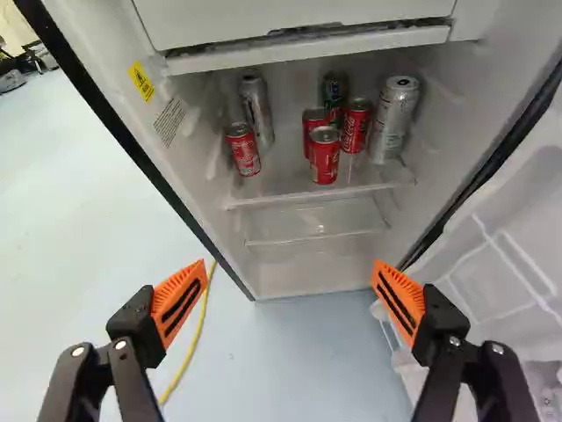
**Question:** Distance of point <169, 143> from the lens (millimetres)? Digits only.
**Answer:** 260

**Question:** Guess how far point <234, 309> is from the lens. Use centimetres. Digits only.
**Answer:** 67.4

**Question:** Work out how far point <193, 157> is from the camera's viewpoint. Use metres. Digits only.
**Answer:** 0.320

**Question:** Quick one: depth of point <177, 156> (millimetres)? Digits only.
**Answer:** 278

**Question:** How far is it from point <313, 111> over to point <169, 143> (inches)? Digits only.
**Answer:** 11.6

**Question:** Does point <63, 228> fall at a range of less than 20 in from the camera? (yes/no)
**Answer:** no

